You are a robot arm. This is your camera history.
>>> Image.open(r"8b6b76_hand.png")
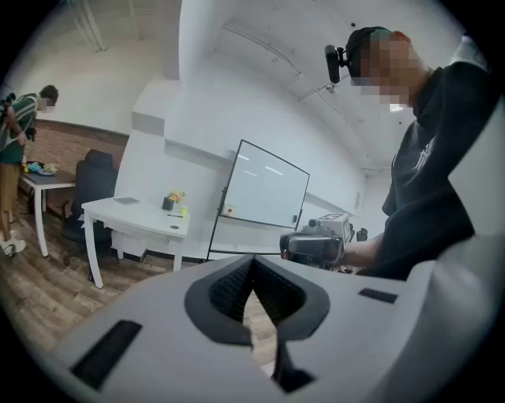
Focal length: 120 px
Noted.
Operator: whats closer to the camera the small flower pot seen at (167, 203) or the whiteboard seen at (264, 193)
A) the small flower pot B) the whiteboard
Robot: A
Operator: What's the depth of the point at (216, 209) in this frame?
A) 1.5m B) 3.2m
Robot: A
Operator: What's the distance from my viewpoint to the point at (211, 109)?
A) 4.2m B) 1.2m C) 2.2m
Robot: B
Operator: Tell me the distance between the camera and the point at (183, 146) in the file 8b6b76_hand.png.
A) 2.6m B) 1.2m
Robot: B
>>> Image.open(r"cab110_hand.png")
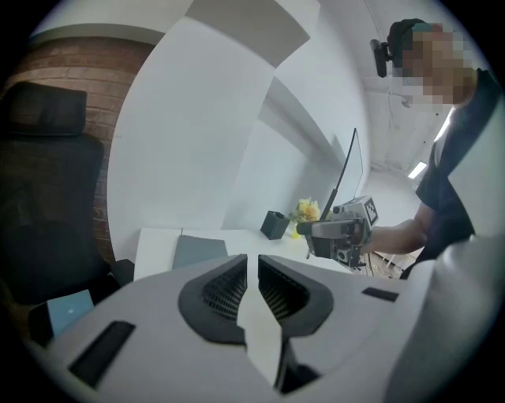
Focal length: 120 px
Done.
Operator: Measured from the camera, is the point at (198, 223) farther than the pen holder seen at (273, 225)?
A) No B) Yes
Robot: A
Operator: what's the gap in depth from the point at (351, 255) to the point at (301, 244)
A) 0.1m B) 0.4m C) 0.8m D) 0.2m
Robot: B
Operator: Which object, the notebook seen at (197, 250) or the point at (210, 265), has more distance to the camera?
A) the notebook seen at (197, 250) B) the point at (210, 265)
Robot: A
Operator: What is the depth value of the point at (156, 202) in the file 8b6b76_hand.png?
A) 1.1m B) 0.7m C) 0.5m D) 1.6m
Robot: A
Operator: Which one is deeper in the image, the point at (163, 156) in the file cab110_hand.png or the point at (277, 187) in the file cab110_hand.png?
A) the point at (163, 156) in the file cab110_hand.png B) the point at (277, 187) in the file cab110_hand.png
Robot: B
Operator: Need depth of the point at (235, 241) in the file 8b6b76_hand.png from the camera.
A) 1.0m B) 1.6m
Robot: B
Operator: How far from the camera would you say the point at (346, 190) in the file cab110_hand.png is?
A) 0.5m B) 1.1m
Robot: B
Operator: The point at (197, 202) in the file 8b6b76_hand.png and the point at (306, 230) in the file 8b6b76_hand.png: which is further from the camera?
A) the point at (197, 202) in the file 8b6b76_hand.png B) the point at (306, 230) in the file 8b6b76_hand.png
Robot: A
